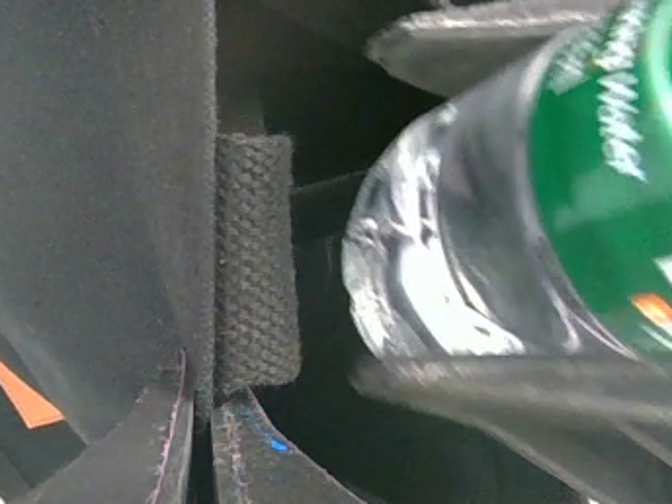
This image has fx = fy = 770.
Q: Assess if the black fabric at column 10, row 141 is at a larger distance from the camera than the woven strap at column 254, row 258.
1. No
2. Yes
A: 2.
Q: How far is the spot at column 36, row 149 from me, looking through this camera?
A: 5 inches
Q: the depth at the spot at column 32, row 20?
1. 3 inches
2. 5 inches
A: 2.
Q: What's the camera's distance to the spot at column 262, row 426?
1. 4 inches
2. 2 inches
A: 1.
Q: Do you think the spot at column 176, row 338 or the spot at column 663, row 286 is closer to the camera?
1. the spot at column 176, row 338
2. the spot at column 663, row 286
A: 2.
